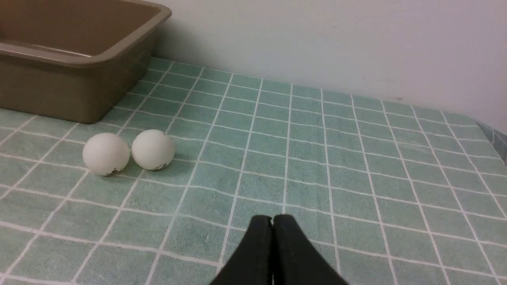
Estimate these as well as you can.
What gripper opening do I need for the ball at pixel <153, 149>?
about 0.040 m
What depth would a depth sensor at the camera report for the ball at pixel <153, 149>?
about 0.339 m
